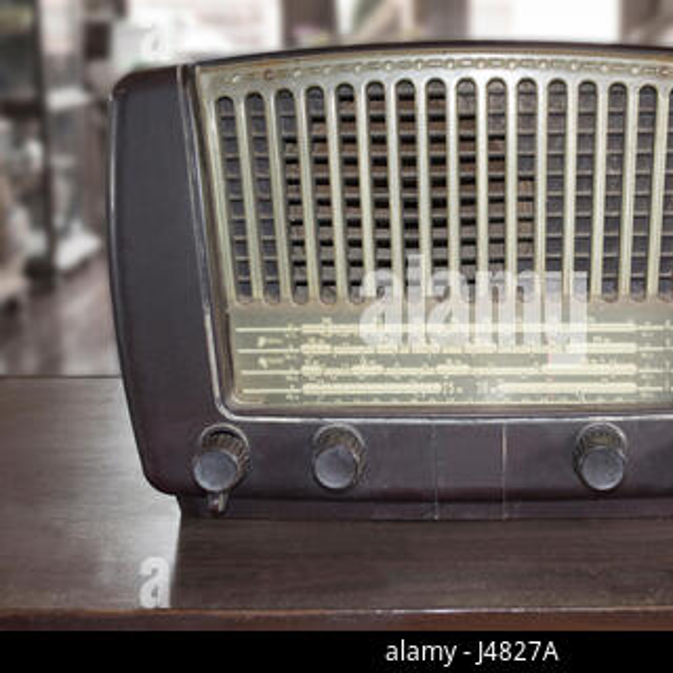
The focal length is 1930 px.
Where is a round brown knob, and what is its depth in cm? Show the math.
Position in the image: (600, 457)
Edges: (600, 425), (602, 491)
Size in the image = sqrt((602 - 600)**2 + (491 - 425)**2) = 66 px
Real size ~ 3.5 cm
Depth = focal length * real size / size in the image = 1930 * 3.5 / 66 = 102.3 cm
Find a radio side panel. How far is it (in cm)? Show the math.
Position in the image: (156, 274)
Edges: (144, 72), (177, 493)
Size in the image = sqrt((177 - 144)**2 + (493 - 72)**2) = 422 px
Real size ~ 22.6 cm
Depth = focal length * real size / size in the image = 1930 * 22.6 / 422 = 103.4 cm
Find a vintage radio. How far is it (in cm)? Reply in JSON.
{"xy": [472, 282], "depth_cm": 103.9}
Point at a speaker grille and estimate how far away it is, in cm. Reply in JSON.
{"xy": [467, 173], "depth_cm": 103.1}
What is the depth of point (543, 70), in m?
1.023
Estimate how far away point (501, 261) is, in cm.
104.0
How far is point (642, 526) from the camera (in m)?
1.070
